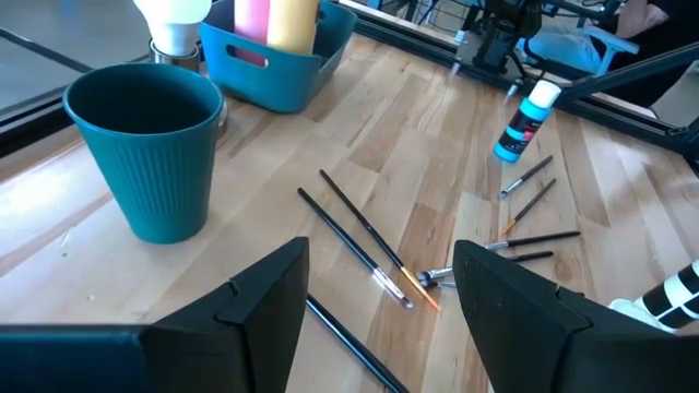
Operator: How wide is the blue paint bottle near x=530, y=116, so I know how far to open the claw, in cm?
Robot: My estimate is 3.0 cm.
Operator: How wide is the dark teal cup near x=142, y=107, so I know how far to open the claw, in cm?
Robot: My estimate is 7.8 cm.
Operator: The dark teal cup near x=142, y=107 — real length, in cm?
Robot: around 11.0 cm
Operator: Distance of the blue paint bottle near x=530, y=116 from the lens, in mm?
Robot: The blue paint bottle near x=530, y=116 sits about 411 mm away.
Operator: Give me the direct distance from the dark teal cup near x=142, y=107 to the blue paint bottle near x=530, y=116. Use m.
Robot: The distance is about 0.393 m.
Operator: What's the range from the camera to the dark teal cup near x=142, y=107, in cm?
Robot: That's 23.9 cm.
